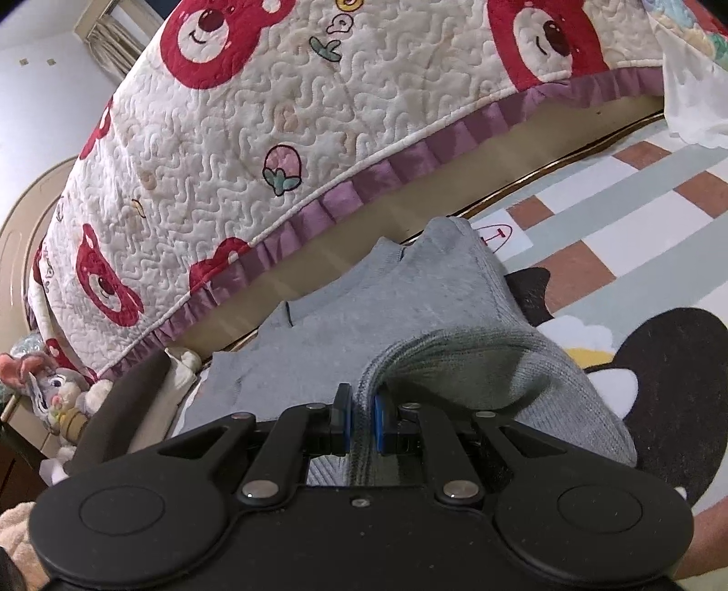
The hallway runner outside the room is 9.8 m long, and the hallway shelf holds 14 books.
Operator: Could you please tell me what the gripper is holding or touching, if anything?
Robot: The gripper is pinching a raised fold of grey knitted fabric between its jaws.
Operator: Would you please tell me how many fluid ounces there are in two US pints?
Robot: There are 32 US fluid ounces in two US pints.
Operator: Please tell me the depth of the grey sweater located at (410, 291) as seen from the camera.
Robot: 34.9 centimeters
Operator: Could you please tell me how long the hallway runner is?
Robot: The hallway runner is 9.8 m long.
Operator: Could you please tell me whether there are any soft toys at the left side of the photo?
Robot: Yes, there are soft toys at the left side of the photo.
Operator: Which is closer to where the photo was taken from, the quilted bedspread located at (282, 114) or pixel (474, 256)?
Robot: Pixel (474, 256)
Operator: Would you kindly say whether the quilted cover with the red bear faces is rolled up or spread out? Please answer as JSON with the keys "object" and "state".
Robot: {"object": "quilted cover", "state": "spread out"}
